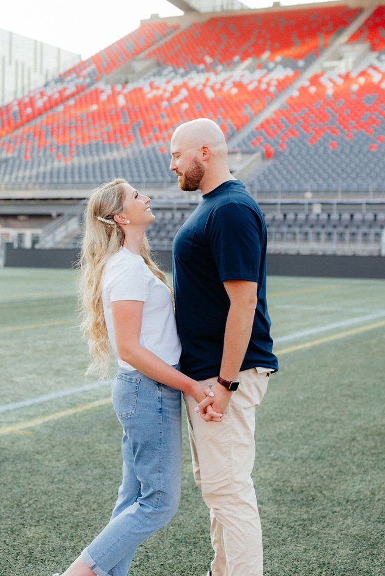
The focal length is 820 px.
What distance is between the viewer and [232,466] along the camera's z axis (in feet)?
8.94

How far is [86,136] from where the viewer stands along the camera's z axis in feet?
125

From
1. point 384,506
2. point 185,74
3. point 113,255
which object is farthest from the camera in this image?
point 185,74

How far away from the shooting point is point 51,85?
46.0 m

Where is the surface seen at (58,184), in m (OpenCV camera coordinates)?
(-5.49, -4.26, 33.48)

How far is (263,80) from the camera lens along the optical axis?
1545 inches

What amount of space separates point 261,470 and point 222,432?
2.27m

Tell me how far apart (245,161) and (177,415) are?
3003 cm

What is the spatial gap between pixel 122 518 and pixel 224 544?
1.18 ft

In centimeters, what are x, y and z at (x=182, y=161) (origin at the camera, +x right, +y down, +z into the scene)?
(-3, -42, 269)

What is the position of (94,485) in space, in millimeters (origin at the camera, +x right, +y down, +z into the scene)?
(-529, 1068, 4448)

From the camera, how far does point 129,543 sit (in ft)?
8.99

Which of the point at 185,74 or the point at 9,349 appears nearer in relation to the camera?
the point at 9,349

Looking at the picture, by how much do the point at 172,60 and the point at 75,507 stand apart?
42220 millimetres

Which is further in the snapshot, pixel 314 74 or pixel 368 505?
pixel 314 74

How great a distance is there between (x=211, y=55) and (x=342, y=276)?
851 inches

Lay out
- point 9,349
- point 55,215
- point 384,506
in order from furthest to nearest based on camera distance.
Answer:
1. point 55,215
2. point 9,349
3. point 384,506

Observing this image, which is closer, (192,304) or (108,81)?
(192,304)

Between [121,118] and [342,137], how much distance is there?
11.4m

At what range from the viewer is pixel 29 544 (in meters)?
3.59

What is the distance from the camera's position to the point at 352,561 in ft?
11.6

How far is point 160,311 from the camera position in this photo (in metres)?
2.73

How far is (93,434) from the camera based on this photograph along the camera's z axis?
5.62 meters
